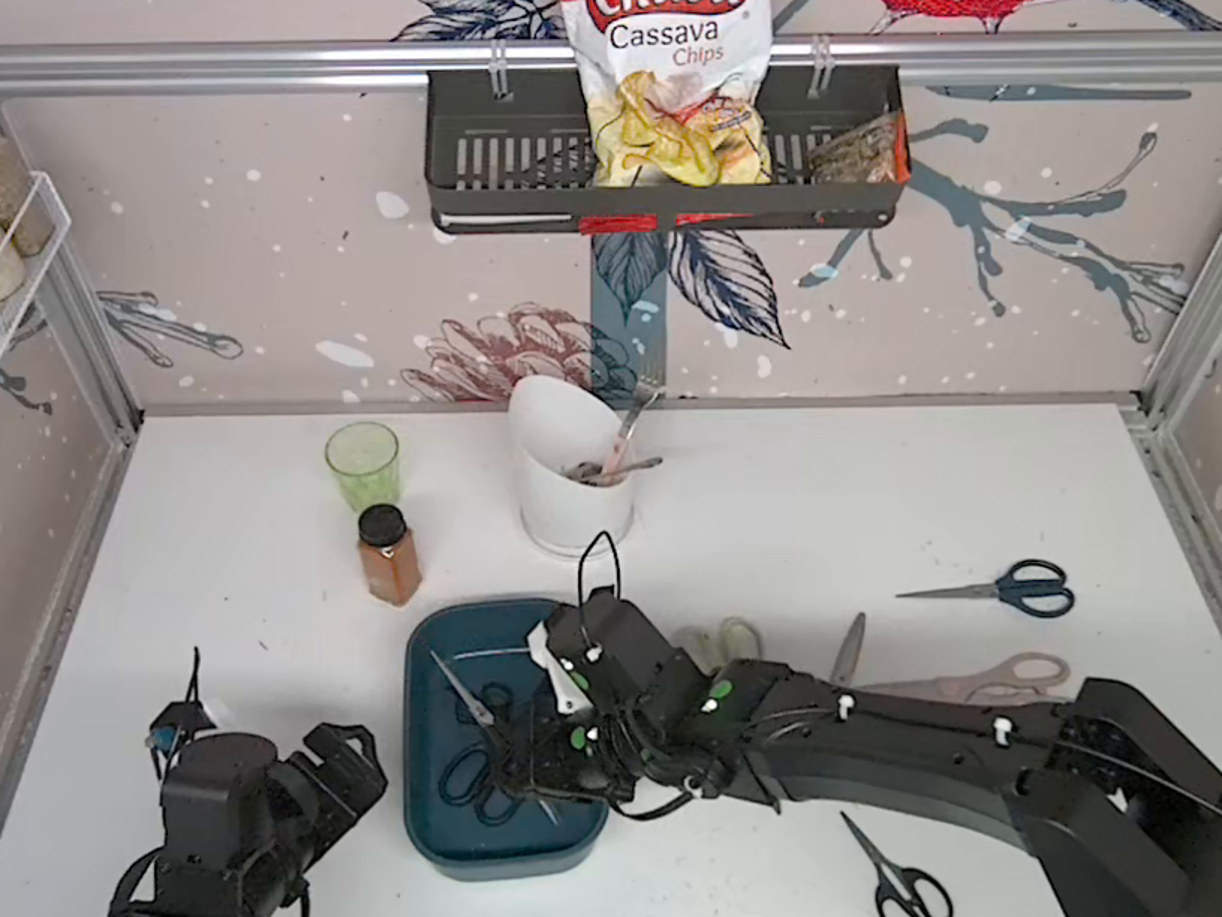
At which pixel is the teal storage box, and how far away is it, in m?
(460, 658), 1.006 m
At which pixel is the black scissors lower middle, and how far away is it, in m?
(502, 781), 0.845 m
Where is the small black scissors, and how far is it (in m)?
(500, 775), 0.846 m
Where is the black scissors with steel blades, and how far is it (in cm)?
(851, 652), 102.4 cm
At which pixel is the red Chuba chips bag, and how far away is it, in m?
(673, 44), 0.839 m
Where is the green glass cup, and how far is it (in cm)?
(367, 459), 110.7 cm
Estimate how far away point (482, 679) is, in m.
1.001
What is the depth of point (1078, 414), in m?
1.217
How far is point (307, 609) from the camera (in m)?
1.075
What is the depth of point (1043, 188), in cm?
109.7
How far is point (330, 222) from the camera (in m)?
1.108
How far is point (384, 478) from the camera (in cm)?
107.4
